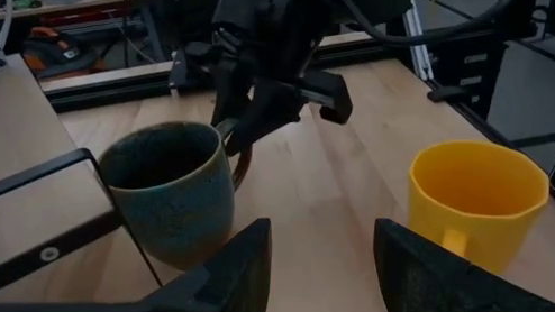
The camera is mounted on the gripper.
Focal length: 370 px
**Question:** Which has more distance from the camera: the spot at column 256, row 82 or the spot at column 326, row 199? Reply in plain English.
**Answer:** The spot at column 326, row 199 is deeper.

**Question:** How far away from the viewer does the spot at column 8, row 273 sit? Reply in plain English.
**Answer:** 16.5 centimeters from the camera.

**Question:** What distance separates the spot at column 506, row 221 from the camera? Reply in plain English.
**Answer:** Depth: 20.7 centimeters.

